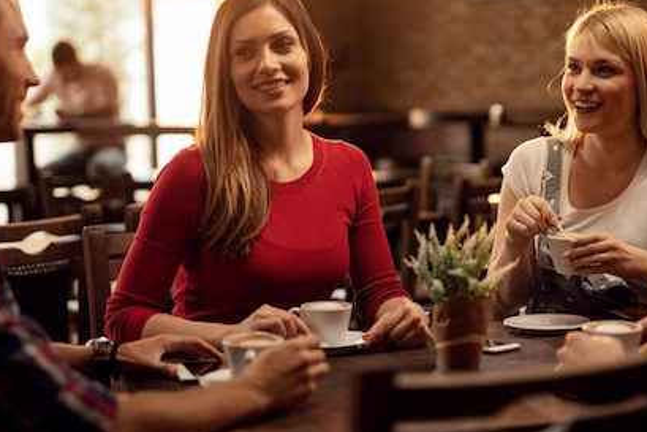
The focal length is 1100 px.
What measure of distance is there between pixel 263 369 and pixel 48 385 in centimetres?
31

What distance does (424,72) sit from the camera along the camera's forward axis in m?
9.92

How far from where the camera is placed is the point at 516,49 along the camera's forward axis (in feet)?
29.1

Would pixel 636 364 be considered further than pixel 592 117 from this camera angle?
No

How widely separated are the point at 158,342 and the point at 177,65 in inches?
313

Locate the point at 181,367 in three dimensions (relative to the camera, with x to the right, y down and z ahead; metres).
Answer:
(-0.22, 0.23, 1.71)

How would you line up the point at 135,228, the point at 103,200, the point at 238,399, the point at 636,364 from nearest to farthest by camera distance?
the point at 636,364
the point at 238,399
the point at 135,228
the point at 103,200

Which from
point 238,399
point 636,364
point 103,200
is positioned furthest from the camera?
point 103,200

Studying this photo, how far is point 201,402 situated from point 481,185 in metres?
2.31

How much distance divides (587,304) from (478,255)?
1.70 ft

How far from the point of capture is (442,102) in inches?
384

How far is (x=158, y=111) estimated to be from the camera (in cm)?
947

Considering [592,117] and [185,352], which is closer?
[185,352]

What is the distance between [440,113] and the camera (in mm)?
8131

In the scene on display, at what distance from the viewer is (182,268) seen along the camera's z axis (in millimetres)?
2233

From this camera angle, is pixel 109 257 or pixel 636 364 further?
pixel 109 257

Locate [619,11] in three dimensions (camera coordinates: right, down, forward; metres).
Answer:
(0.65, -0.45, 2.41)

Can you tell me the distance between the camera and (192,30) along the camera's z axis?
9.58 m

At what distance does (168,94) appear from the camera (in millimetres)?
9495

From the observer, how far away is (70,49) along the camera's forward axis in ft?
26.9

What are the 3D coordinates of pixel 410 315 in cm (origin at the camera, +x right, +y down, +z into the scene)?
(15, 17, 184)

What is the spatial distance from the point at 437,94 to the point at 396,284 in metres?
7.62

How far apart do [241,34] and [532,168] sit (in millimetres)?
716
